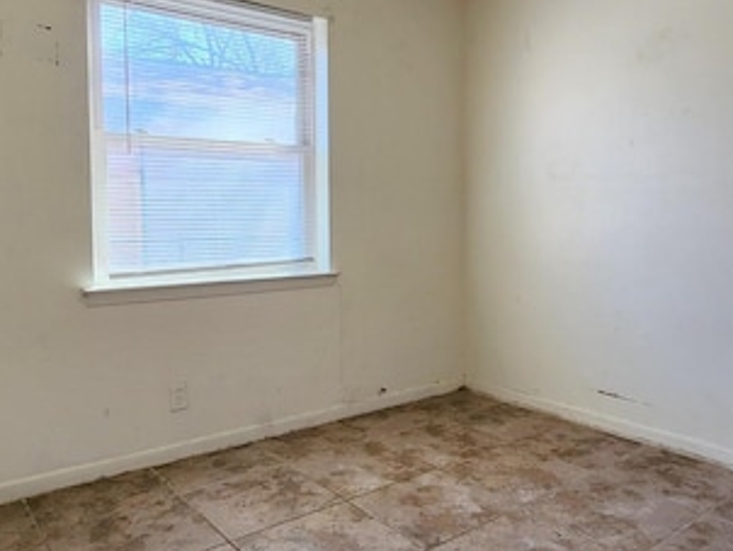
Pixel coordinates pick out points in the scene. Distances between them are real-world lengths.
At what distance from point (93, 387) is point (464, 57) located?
267cm

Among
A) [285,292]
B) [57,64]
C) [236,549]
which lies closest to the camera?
[236,549]

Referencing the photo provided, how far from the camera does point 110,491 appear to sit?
2633mm

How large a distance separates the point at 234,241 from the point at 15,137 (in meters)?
0.99

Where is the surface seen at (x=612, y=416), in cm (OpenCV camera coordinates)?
(124, 70, 312)

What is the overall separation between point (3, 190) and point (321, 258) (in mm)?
1436

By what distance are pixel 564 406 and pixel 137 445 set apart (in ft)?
6.84

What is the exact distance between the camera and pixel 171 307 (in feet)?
9.46

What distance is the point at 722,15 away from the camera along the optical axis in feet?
8.35

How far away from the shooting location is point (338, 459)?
2.88m

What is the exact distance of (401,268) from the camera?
3628 millimetres

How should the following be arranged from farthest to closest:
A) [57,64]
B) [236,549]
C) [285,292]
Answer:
[285,292], [57,64], [236,549]

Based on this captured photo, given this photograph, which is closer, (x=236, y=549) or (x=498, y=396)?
(x=236, y=549)

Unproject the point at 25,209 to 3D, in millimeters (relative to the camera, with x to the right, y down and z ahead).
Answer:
(-1267, -254, 2533)

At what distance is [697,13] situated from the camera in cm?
262

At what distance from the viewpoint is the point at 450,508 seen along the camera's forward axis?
239cm

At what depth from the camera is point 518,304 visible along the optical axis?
3587 millimetres

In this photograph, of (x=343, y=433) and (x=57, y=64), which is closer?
(x=57, y=64)

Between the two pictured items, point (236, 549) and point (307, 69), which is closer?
point (236, 549)

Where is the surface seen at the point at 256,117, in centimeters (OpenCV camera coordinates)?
(-51, -77, 312)

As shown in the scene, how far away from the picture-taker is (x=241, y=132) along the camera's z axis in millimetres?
3082

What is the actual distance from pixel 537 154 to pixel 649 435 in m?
1.54

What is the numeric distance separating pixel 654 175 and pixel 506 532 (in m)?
1.72
